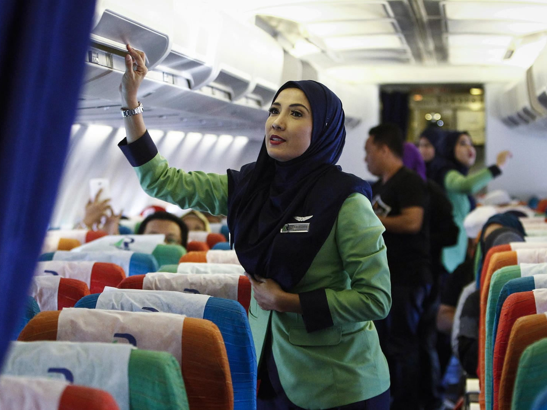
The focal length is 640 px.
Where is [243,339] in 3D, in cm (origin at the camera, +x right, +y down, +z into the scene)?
(-9, 39, 187)

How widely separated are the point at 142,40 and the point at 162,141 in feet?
14.9

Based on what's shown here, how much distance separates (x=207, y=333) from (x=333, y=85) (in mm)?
8726

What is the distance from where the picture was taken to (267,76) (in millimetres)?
6196

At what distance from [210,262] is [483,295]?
4.66 ft

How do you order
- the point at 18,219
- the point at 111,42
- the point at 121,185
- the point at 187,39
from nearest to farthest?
1. the point at 18,219
2. the point at 111,42
3. the point at 187,39
4. the point at 121,185

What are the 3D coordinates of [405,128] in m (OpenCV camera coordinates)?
(2.95, -1.71, 14.36)

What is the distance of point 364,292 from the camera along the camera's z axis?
5.69ft

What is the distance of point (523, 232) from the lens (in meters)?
4.44

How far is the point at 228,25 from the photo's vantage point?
4878mm

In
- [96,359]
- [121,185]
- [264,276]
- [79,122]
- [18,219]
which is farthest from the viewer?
[121,185]

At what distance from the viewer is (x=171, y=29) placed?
3610 mm

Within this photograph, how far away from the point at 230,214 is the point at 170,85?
2.66 metres

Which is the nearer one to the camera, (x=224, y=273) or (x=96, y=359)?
(x=96, y=359)

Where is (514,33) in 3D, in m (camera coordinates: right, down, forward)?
(3.03, -2.15, 8.04)

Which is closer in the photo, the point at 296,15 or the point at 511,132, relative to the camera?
the point at 296,15

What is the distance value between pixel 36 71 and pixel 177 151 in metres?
7.55

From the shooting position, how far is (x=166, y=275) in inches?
98.8

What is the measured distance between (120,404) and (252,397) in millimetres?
543

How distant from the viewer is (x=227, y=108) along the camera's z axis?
6258 millimetres

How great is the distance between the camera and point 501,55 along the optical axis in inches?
398

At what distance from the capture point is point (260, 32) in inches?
233

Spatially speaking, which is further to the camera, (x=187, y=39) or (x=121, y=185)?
(x=121, y=185)
